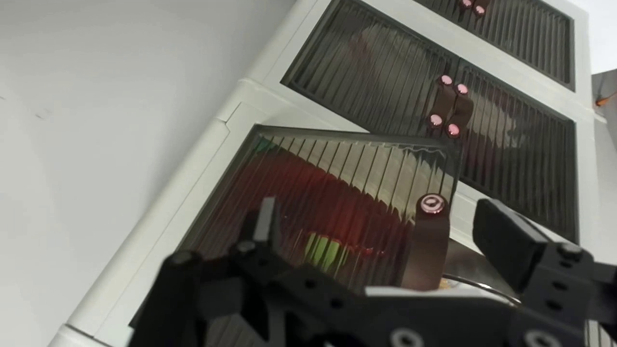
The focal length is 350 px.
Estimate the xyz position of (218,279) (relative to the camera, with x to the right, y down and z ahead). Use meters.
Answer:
(-0.028, 0.033, 0.109)

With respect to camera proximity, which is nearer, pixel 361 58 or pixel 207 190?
pixel 207 190

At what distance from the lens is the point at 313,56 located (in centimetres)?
42.3

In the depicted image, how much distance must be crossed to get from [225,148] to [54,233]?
388 millimetres

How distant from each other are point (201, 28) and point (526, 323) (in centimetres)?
83.3

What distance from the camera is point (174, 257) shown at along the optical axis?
0.107 m

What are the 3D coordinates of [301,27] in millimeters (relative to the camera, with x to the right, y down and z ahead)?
(-9, -182, 438)

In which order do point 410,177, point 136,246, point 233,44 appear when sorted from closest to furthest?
point 136,246, point 410,177, point 233,44

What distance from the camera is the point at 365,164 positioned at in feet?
1.248

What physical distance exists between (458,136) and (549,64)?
0.262 metres

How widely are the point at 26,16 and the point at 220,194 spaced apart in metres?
0.664

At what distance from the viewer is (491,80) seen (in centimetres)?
49.5

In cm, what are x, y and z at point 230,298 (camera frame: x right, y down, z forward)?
(-2.5, 4.0, 11.4)

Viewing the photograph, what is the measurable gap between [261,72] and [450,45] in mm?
285

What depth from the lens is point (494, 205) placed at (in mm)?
147

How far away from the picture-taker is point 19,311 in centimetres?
49.3

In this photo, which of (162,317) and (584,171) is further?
(584,171)

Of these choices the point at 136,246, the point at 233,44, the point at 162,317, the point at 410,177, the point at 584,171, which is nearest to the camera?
the point at 162,317

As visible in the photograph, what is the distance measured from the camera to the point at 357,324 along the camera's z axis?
7.6cm

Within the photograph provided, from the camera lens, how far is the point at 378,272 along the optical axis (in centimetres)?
35.8

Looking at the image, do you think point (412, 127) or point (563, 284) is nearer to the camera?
point (563, 284)

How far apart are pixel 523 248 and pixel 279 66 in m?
0.331

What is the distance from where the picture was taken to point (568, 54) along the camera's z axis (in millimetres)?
583
